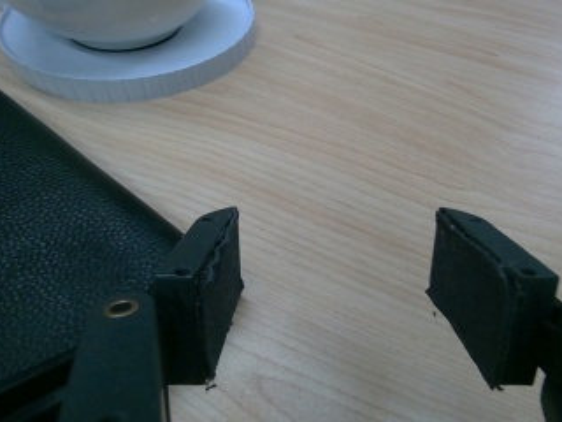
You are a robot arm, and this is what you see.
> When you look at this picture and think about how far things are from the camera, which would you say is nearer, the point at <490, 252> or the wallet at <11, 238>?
It's the point at <490, 252>.
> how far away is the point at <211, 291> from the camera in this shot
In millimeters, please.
Estimated at 77 mm.
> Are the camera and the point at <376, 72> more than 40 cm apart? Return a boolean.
False
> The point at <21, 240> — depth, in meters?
That's 0.153 m.
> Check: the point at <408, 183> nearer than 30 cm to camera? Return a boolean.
True
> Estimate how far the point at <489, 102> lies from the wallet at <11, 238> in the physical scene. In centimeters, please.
They're about 26.5 cm apart.
